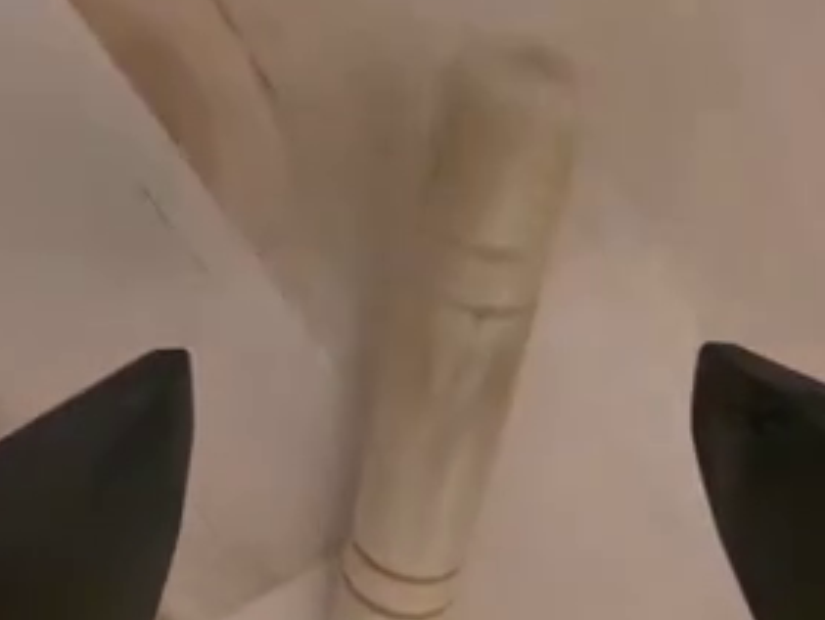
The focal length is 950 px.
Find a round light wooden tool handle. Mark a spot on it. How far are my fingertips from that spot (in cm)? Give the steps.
Where the fingertips would meet: pixel (450, 385), depth ≈ 10.9 cm
Round light wooden tool handle: pixel (494, 198), depth ≈ 12.2 cm
Forward = object depth - fingertip depth = 12.2 - 10.9 = 1.3 cm
Right of the fingertips ≈ 0.7 cm
Down from the fingertips ≈ -2.2 cm
Straight-line distance = √(forward² + right² + down²) = √(1.3² + 0.7² + (-2.2)²) = 2.6 cm
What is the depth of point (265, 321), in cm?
13.0
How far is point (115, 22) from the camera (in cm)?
11.6
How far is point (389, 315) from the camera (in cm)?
13.0
